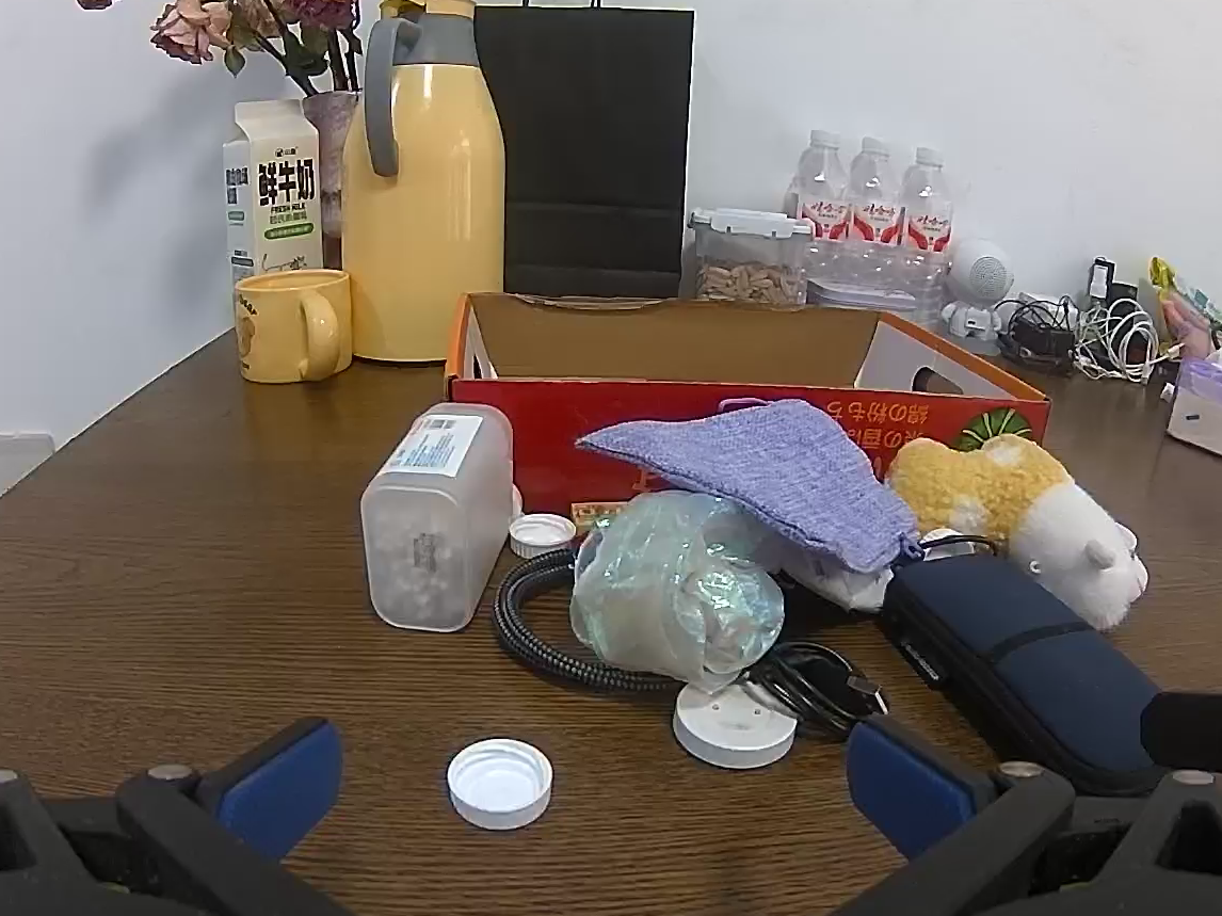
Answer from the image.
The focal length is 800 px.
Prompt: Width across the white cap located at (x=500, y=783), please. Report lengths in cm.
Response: 3.0 centimeters wide.

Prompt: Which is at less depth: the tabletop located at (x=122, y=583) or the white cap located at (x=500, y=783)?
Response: The white cap is the nearer one.

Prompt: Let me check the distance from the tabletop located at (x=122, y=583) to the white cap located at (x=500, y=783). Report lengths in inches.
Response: About 8.5 inches apart.

